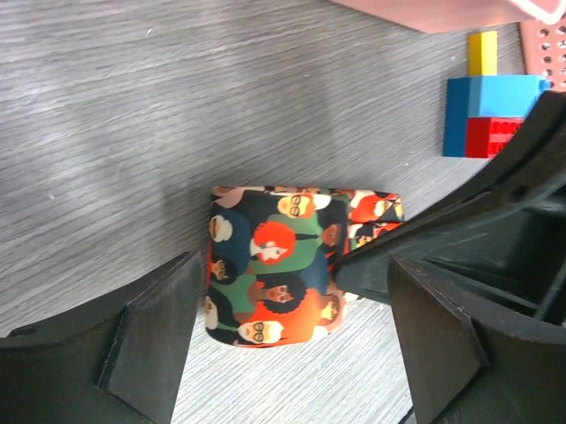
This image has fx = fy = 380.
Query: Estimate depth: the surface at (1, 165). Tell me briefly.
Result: Depth: 13.7 centimetres.
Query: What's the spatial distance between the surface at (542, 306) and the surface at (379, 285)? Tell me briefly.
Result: Looks like 6.1 centimetres.
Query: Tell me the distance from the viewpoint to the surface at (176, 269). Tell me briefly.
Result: Close to 12.2 centimetres.
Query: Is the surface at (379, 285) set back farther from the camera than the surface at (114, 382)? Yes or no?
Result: Yes
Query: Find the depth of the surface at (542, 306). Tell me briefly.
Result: 13.8 centimetres.
